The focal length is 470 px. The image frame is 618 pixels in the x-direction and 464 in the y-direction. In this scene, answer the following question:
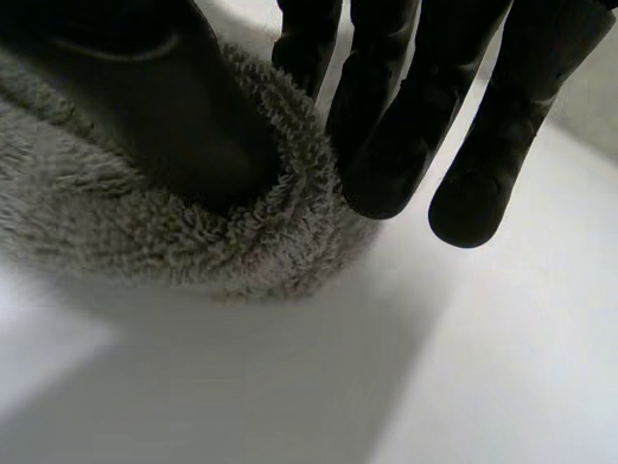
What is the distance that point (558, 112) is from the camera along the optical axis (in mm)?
604

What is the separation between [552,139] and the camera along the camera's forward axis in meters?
0.563

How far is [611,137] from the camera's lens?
1.916 ft

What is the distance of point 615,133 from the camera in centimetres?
58.0
